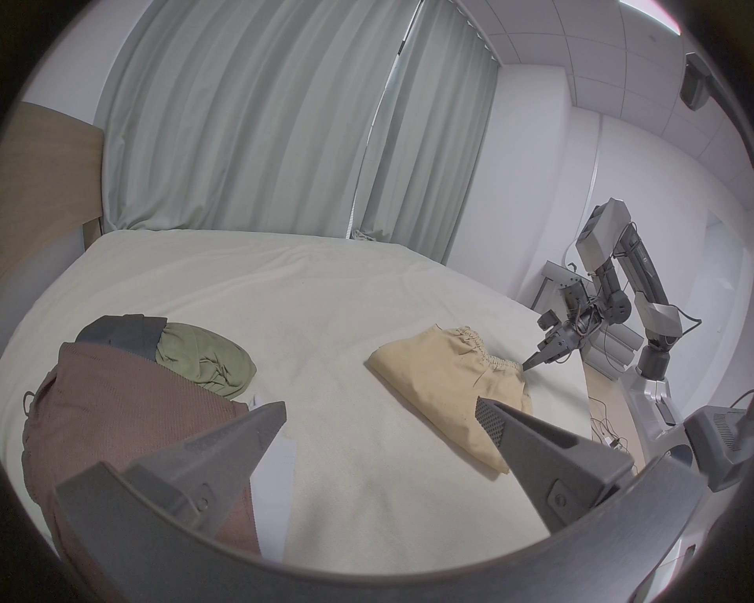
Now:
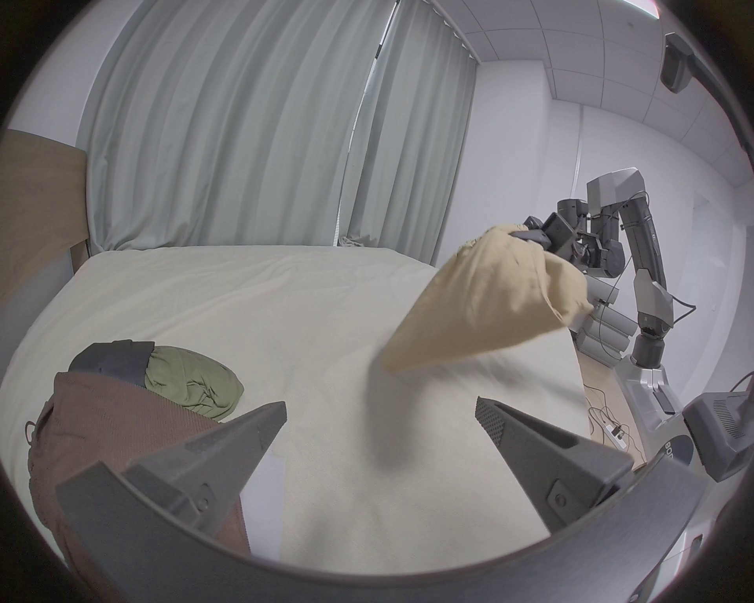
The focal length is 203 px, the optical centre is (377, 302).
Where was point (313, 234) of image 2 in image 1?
[326, 225]
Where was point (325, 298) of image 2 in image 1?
[339, 288]
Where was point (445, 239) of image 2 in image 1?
[458, 238]
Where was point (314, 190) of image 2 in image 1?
[331, 182]
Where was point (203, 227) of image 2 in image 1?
[218, 211]
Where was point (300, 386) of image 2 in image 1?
[313, 370]
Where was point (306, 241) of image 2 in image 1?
[319, 232]
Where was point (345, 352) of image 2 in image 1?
[358, 341]
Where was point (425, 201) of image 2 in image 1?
[440, 199]
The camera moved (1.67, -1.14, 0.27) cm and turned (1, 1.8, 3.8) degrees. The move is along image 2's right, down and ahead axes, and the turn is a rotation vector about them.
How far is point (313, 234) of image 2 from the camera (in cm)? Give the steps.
In image 1: (326, 225)
Lens distortion: small
Corrected for the turn = (326, 225) rotated by (-1, -1.8, -3.8) degrees = (315, 232)
Disparity in x = 315 - 313 = 2 px, too small to triangulate
Depth ≈ 126.3 cm
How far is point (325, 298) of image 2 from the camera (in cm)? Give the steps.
In image 1: (339, 288)
Lens distortion: small
Corrected for the turn = (339, 288) rotated by (-1, -1.8, -3.8) degrees = (332, 294)
Disparity in x = 332 - 325 = 7 px, too small to triangulate
Depth ≈ 55.3 cm
